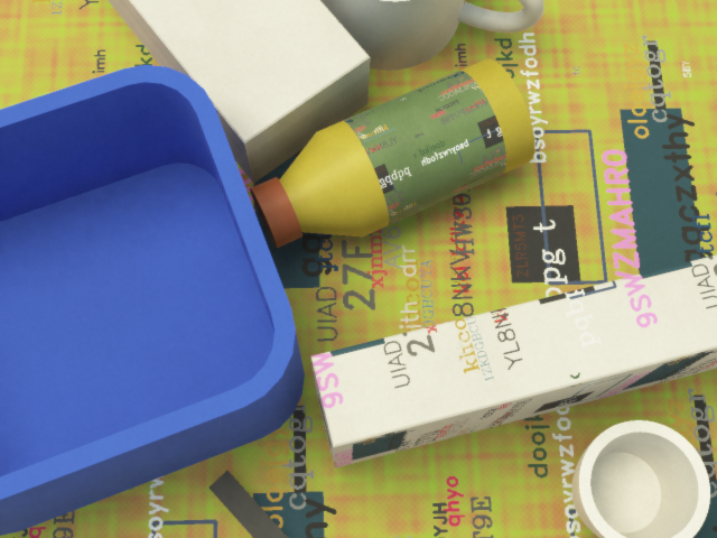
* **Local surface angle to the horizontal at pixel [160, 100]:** 90°
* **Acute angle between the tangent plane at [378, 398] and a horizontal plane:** 0°
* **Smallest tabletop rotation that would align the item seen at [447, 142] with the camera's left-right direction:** 26°
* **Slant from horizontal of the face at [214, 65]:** 0°
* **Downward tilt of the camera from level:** 73°
